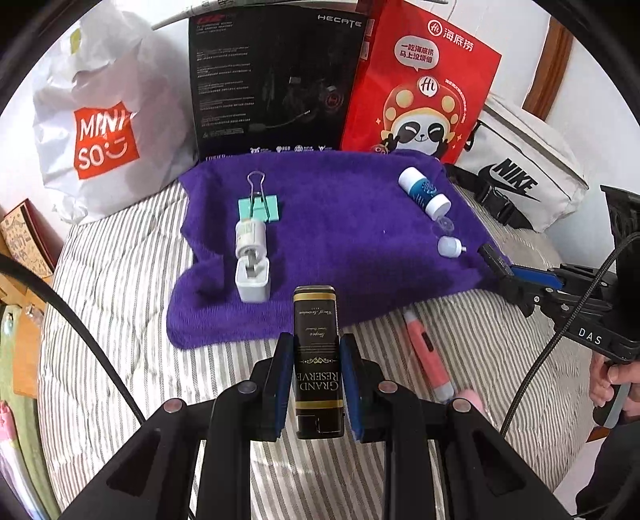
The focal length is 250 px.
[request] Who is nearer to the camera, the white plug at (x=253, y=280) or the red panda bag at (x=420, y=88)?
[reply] the white plug
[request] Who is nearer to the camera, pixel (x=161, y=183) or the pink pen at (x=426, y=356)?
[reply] the pink pen at (x=426, y=356)
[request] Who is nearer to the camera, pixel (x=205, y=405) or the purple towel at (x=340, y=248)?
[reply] pixel (x=205, y=405)
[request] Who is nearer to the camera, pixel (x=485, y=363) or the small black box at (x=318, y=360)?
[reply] the small black box at (x=318, y=360)
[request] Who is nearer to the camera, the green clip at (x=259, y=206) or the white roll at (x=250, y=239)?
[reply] the white roll
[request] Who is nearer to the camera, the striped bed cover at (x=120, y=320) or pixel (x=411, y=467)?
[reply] pixel (x=411, y=467)
